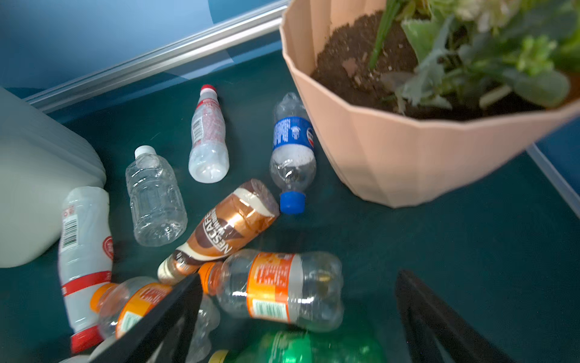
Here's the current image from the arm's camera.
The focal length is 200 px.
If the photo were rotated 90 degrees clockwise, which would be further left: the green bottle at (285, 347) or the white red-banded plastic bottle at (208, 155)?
The green bottle.

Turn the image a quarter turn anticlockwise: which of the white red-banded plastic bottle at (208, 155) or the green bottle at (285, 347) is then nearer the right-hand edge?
The green bottle.

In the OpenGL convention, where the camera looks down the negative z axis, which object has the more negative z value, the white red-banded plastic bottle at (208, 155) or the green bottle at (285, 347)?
The white red-banded plastic bottle.

